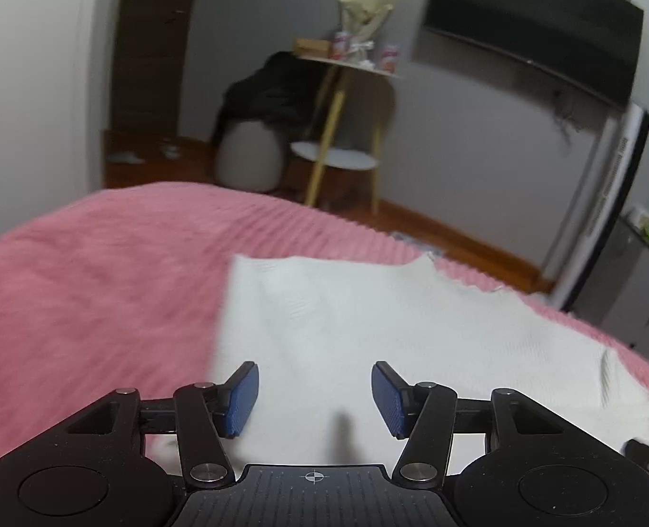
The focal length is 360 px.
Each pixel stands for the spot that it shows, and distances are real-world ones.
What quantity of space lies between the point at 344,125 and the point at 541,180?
0.963 metres

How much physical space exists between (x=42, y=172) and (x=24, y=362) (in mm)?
995

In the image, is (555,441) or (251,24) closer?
(555,441)

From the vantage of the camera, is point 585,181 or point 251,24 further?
point 251,24

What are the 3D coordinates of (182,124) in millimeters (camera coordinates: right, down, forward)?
(-917, -919, 2088)

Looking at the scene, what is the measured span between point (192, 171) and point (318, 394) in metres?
1.841

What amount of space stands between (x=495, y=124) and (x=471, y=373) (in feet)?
4.871

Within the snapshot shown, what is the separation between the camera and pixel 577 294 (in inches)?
47.89

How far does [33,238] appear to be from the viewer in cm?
28.8

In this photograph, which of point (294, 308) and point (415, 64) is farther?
point (415, 64)

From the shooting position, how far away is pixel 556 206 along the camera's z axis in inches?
54.43

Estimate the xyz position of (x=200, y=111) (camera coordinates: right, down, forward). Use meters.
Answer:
(-0.760, -0.956, 1.992)

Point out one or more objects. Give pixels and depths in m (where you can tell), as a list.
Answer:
- dark screen (536,35): 1.040 m
- grey cabinet (636,293)
- white ribbed garment (360,321): 0.272 m
- pink bedspread (74,293): 0.236 m

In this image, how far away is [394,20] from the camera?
1356 mm

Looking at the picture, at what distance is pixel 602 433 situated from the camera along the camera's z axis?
0.686 feet

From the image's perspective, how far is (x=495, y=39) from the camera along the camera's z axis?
44.58 inches

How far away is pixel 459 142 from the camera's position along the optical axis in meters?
1.490

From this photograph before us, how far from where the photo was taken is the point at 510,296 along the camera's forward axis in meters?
0.343
